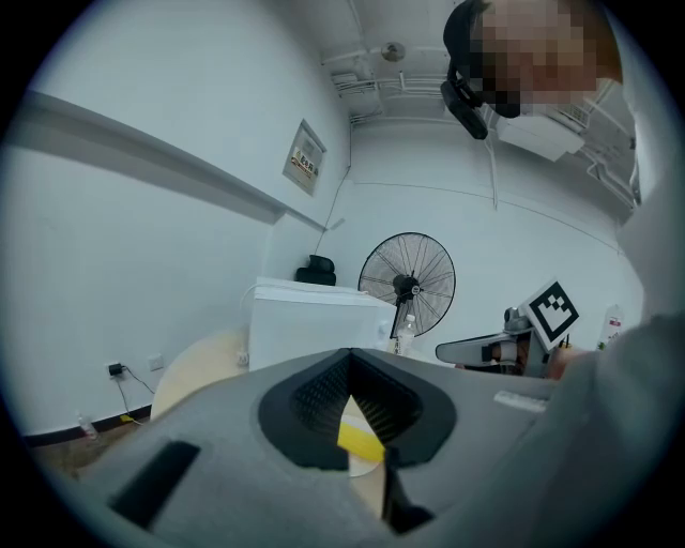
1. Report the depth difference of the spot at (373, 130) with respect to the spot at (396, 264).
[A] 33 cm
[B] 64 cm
B
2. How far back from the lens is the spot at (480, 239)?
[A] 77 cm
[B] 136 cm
B
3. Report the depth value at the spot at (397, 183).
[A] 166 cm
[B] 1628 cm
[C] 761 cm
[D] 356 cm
A
